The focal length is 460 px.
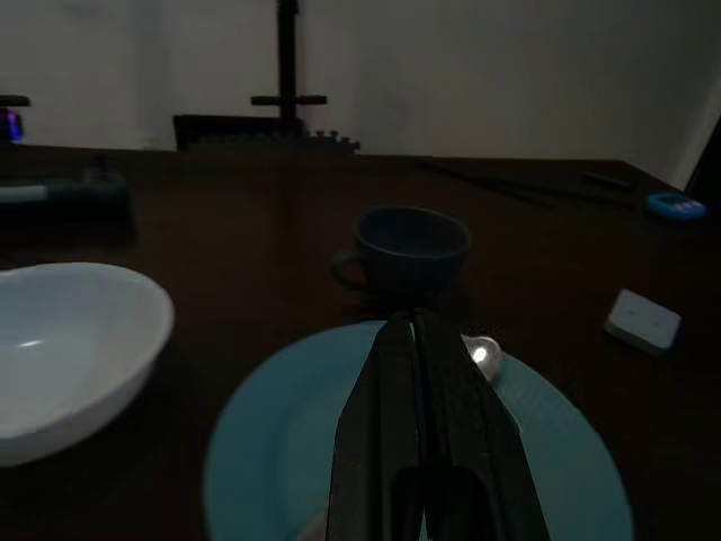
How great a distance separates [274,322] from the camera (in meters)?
0.361

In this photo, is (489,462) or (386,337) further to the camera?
(386,337)

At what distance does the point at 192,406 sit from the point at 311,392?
2.84 inches

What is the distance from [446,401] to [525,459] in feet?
0.046

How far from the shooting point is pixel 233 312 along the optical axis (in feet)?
1.204

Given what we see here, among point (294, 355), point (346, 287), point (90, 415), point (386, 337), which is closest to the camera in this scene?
point (386, 337)

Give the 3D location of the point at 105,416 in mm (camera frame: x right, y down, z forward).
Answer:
(-132, 78, 242)

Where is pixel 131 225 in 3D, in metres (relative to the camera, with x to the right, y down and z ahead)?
(-0.239, -0.042, 0.486)

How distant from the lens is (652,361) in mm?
354

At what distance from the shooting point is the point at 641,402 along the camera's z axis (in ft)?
1.032

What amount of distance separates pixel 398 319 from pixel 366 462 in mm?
34

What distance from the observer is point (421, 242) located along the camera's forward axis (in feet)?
1.361

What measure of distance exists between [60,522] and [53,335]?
141 millimetres

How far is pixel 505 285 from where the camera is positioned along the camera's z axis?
0.434m

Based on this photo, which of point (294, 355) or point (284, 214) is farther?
point (284, 214)

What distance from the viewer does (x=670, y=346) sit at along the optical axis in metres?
0.373

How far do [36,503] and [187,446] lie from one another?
6.9 cm

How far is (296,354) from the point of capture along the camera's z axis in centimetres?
30.7

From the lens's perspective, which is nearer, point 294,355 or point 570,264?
point 294,355

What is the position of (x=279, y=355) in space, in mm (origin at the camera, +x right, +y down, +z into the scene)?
(-52, 58, 303)

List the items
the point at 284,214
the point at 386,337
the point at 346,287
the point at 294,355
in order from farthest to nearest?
the point at 284,214
the point at 346,287
the point at 294,355
the point at 386,337

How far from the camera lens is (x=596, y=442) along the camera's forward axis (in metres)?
0.259

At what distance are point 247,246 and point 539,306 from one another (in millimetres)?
281
